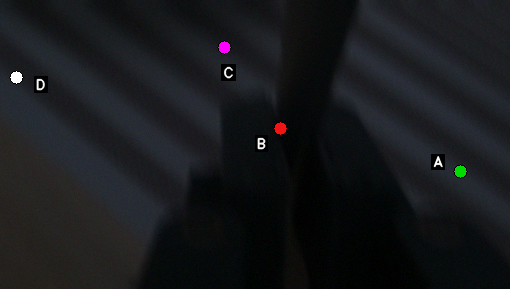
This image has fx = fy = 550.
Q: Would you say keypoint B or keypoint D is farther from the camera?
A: keypoint D
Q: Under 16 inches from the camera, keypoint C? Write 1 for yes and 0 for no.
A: 1
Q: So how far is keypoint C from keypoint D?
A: roughly 3.4 inches
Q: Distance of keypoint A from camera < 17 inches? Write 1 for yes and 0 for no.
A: 1
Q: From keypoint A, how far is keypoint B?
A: roughly 6.4 inches
